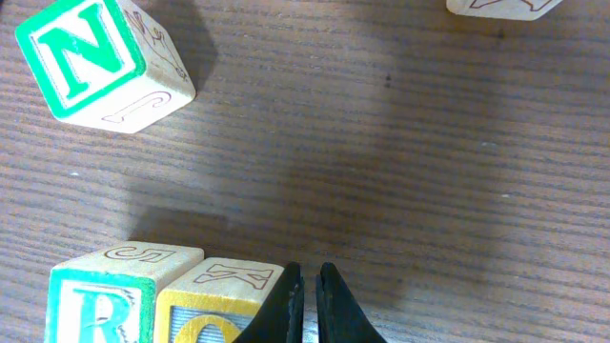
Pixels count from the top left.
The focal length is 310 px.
| the spot at 552,140 camera depth | 9.9 centimeters |
| camera range to the spot at 358,34 | 10.4 centimeters |
| camera depth of the spot at 24,129 | 11.4 centimeters |
